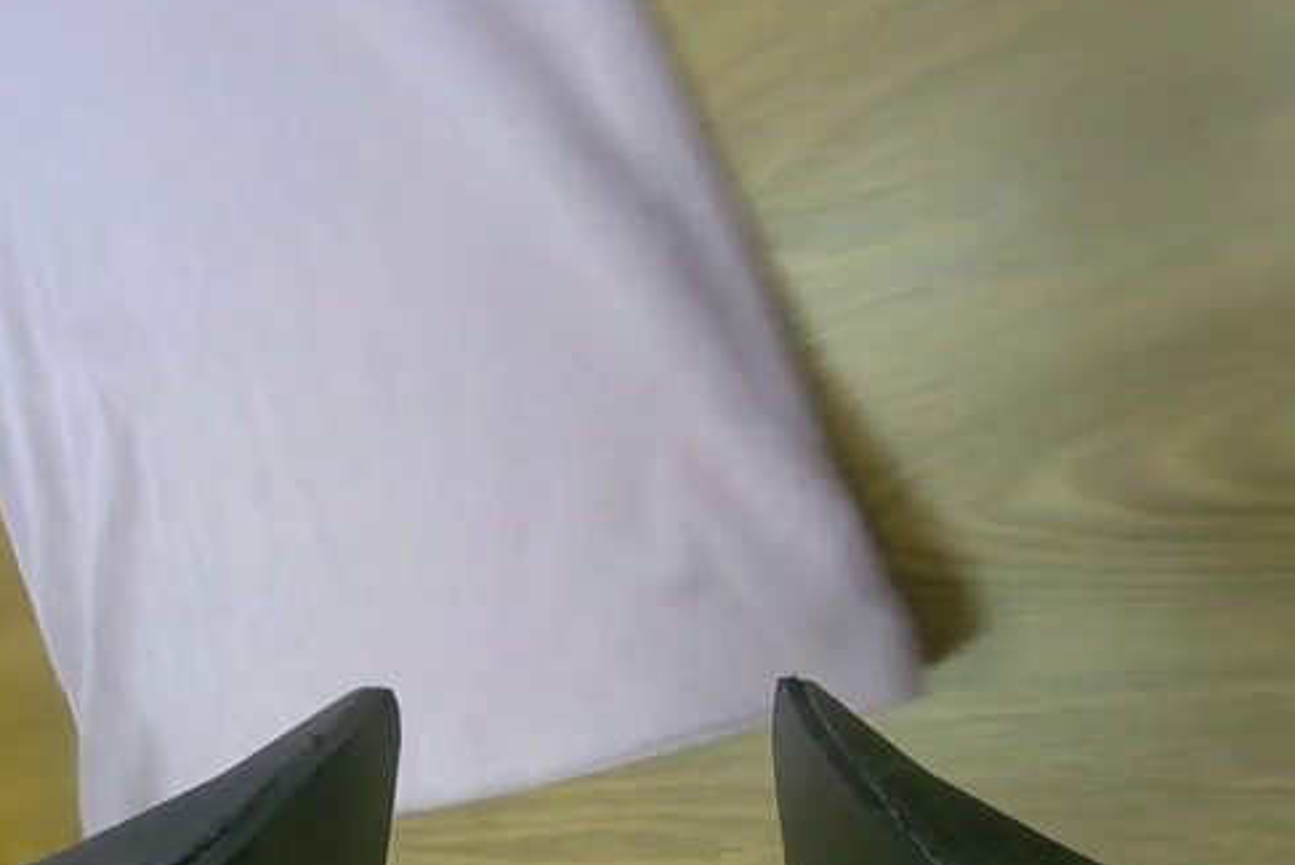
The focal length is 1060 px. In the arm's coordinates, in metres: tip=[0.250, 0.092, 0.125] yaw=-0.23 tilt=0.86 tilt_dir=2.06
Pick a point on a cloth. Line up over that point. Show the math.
Cloth: at (362, 344)
Where the gripper would land: (881, 558)
Offset right in the image ~ -0.159 m
Offset up in the image ~ 0.042 m
Image right, in the arm's axes = (cos(yaw), sin(yaw)) = (cos(-0.23), sin(-0.23)) = (0.974, -0.228)
Image up, in the arm's axes = (-sin(yaw), cos(yaw)) = (0.228, 0.974)
Move = offset right * image right + offset up * image up = -0.159 * (0.974, -0.228) + 0.042 * (0.228, 0.974) = (-0.145, 0.077) m
Target = tip + move = (0.250, 0.092) + (-0.145, 0.077) = (0.105, 0.169) m
Distance to move = sqrt((-0.145)**2 + 0.077**2) = 0.164 m
Lined up before the move (within 0.02 m)? 0.164 >= 0.02, so no
